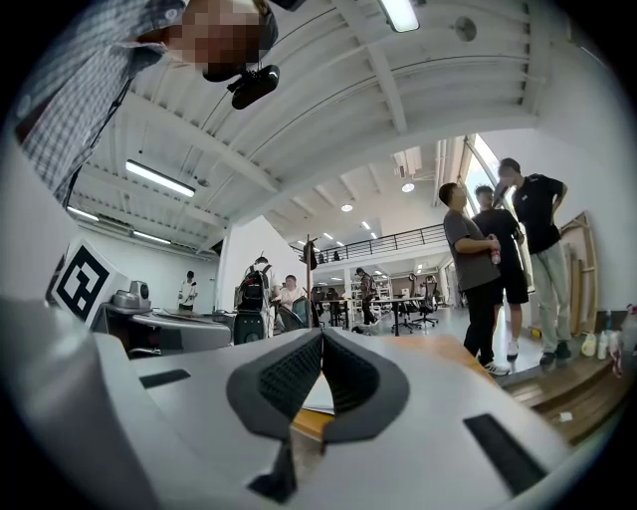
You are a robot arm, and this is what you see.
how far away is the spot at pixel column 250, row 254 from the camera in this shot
Approximately 3.33m.
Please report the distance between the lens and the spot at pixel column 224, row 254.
Approximately 2.94m.
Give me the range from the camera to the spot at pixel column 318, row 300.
Approximately 4.19m.
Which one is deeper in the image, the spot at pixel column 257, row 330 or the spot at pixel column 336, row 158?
The spot at pixel column 336, row 158.
